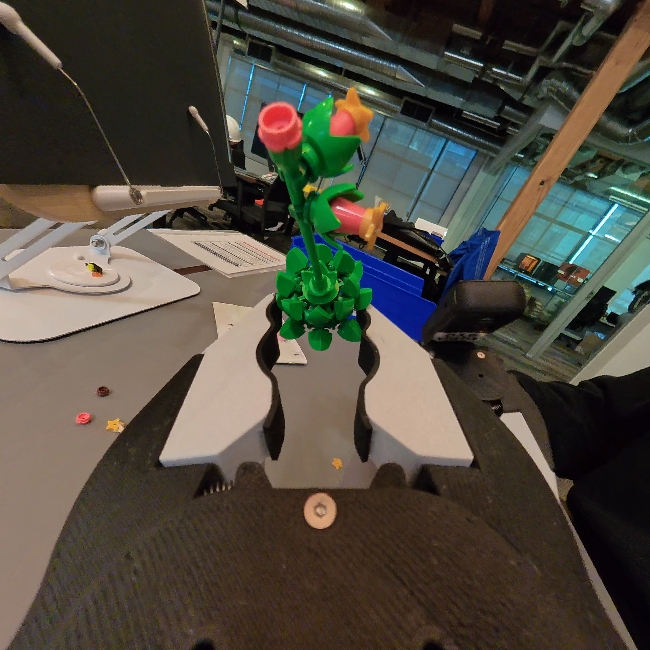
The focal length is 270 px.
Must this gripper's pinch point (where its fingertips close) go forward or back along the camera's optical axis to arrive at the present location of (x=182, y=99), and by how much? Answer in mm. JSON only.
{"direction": "forward", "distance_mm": 151}

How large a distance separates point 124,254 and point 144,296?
0.127 meters

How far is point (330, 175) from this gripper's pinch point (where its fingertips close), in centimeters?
8.6

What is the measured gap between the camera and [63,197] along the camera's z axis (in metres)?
0.165

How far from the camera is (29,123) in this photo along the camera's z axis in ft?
0.466

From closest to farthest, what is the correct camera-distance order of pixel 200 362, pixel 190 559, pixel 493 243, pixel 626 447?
1. pixel 190 559
2. pixel 200 362
3. pixel 626 447
4. pixel 493 243

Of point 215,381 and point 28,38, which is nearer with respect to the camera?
point 215,381

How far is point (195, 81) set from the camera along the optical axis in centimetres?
33.6

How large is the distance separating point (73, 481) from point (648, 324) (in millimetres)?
3453

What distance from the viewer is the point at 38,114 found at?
14.7 cm

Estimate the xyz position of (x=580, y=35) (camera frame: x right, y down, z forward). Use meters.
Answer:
(2.005, -2.273, 2.141)

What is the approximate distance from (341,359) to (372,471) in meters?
0.171

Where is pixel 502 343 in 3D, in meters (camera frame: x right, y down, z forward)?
(2.389, 0.244, 3.668)

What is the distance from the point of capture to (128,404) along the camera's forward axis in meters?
0.213

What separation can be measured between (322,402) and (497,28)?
5.037 meters

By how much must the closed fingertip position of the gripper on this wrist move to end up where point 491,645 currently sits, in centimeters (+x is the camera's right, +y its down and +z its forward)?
(2.2, 5.8, -11.6)

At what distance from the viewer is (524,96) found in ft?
11.406

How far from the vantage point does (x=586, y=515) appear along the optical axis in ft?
0.976

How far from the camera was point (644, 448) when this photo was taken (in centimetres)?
27.6

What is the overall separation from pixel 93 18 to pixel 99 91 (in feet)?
0.161

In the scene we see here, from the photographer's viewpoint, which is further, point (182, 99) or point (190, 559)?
point (182, 99)

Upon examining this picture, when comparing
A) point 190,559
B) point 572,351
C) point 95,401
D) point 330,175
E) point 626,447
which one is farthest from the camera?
point 572,351

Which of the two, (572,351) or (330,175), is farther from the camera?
(572,351)

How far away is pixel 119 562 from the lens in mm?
44

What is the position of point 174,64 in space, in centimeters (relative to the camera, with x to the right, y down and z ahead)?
(-15.9, -27.5, 28.9)

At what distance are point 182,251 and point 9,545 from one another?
1.538 feet

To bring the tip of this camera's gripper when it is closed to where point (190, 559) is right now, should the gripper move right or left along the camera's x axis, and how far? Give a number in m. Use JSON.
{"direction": "left", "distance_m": 0.022}
